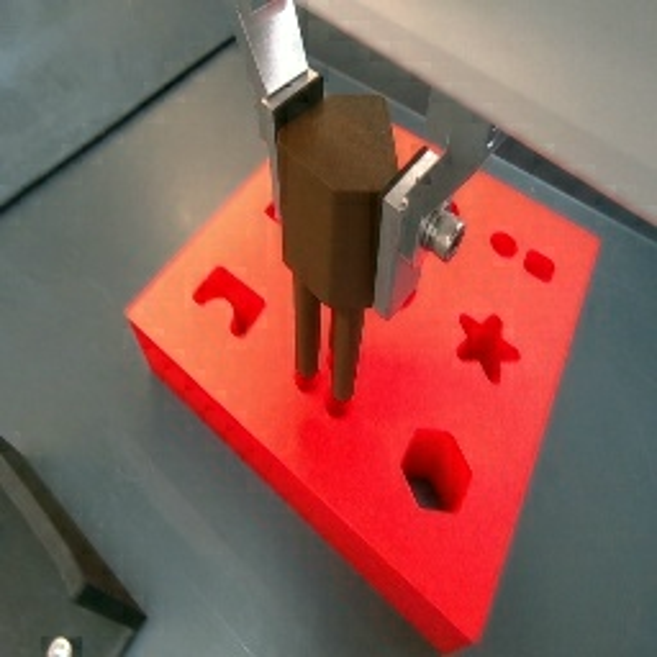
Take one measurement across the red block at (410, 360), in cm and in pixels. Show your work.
Physical size ≈ 24.0 cm
Edge pixels: (280, 495), (554, 213)
Apparent size = √((554 - 280)² + (495 - 213)²) = 393 px
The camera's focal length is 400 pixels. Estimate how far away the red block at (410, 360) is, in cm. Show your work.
Depth = focal length × physical size / apparent size = 400 × 24.0 / 393 = 24.4 cm
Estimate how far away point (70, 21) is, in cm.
37.7
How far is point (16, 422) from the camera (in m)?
0.26
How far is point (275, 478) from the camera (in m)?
0.23
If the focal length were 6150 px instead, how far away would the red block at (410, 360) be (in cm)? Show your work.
Depth = focal length × physical size / apparent size = 6150 × 24.0 / 393 = 375.6 cm
